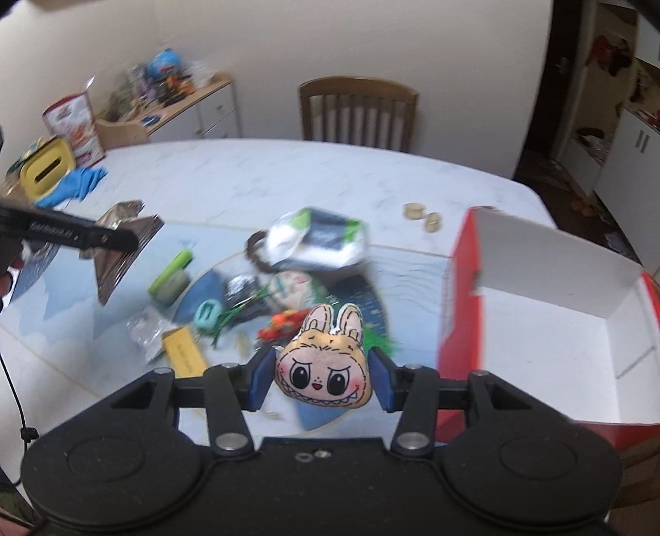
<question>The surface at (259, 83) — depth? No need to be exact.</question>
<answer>1.11 meters</answer>
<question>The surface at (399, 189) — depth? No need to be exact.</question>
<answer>0.50 meters</answer>
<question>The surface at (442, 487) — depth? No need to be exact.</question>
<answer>0.04 meters</answer>
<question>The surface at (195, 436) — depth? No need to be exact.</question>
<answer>0.25 meters</answer>
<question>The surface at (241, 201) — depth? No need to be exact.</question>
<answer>0.49 meters</answer>
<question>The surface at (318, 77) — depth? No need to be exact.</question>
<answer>1.06 meters</answer>
